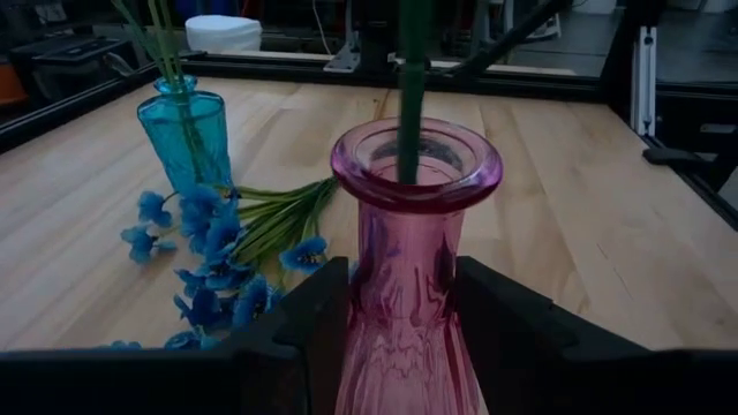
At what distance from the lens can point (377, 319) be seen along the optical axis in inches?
4.05

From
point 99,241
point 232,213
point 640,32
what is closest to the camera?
point 232,213

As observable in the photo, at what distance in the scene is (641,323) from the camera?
237 mm

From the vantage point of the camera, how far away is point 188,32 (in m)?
2.127

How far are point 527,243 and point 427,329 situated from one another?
0.733ft

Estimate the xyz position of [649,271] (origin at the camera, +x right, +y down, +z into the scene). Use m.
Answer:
(0.207, 0.045, 0.274)

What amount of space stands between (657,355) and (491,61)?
1.911ft

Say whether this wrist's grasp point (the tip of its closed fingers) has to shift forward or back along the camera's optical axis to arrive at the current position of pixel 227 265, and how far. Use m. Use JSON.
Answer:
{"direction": "forward", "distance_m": 0.114}

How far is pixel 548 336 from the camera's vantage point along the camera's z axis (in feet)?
0.203

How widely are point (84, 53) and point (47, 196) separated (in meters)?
2.118

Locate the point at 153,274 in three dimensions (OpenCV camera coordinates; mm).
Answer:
(-155, 46, 264)

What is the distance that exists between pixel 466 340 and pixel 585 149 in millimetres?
421

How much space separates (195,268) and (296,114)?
290 mm

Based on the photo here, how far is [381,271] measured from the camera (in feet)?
0.315

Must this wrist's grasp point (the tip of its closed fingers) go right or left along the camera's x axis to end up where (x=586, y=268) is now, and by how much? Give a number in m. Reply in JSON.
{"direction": "right", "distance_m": 0.150}

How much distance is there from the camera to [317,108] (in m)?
0.523

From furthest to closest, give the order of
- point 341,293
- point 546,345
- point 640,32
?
1. point 640,32
2. point 341,293
3. point 546,345

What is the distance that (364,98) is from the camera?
0.555 metres

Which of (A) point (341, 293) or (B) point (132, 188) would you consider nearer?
(A) point (341, 293)

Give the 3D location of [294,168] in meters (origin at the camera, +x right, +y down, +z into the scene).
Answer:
(-0.080, -0.044, 0.388)

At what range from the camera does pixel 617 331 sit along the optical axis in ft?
0.760

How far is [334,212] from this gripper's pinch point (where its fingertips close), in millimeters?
222

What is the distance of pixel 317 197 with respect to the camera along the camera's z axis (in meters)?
0.324

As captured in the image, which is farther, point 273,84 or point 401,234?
point 273,84

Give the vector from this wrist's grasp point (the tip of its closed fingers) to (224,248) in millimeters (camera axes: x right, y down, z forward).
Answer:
(-100, 4, 118)

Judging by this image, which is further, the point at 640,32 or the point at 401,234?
the point at 640,32

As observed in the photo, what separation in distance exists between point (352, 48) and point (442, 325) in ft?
2.171
